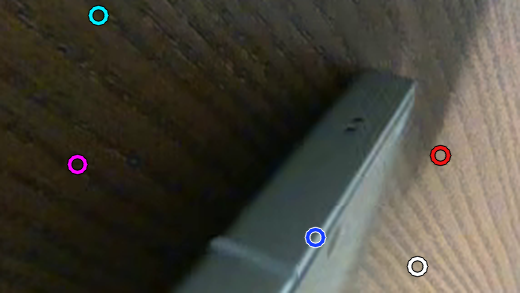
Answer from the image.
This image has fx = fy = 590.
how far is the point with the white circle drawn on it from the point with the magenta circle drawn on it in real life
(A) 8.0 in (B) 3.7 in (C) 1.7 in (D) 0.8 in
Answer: (B)
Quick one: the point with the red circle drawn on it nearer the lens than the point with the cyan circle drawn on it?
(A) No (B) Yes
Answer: (A)
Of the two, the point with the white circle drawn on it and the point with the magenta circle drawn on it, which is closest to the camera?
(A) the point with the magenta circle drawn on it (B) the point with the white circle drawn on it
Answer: (A)
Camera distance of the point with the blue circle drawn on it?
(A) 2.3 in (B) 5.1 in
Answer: (A)
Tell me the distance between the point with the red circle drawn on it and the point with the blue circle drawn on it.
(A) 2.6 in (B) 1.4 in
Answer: (A)
